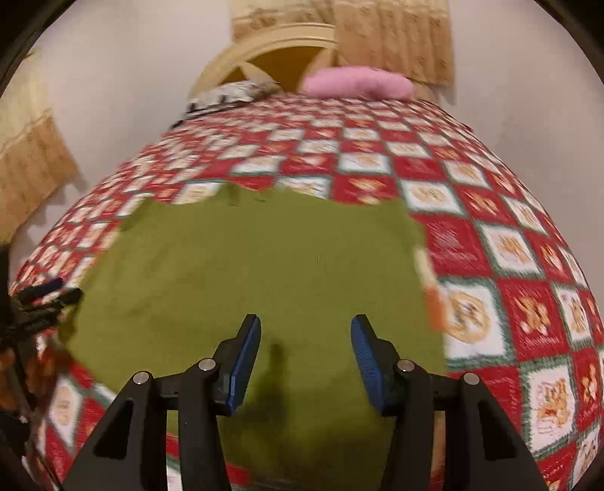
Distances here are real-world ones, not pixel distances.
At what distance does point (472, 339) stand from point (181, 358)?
227 millimetres

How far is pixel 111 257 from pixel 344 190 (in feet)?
1.116

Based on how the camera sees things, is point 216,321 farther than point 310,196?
No

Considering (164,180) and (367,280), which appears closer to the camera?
(367,280)

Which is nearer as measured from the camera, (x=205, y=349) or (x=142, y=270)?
(x=205, y=349)

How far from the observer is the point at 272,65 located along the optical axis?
1161 millimetres

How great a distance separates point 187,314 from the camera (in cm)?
17.2

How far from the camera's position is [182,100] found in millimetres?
1422

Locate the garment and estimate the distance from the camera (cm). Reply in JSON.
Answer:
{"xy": [264, 272], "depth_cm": 20.2}

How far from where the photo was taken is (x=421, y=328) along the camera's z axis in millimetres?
147

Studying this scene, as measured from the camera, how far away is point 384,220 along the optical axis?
0.234 metres

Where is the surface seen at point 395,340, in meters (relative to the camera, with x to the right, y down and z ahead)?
(0.062, 0.054, 0.141)

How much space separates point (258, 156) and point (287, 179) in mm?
141

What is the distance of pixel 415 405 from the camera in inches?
2.09

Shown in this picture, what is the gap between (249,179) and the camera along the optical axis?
0.362 meters

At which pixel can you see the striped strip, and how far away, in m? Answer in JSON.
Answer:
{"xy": [430, 295], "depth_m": 0.167}

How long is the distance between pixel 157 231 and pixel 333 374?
0.936ft

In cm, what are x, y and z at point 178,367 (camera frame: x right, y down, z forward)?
(-9.2, 7.9, 14.0)

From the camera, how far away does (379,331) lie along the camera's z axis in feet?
0.484
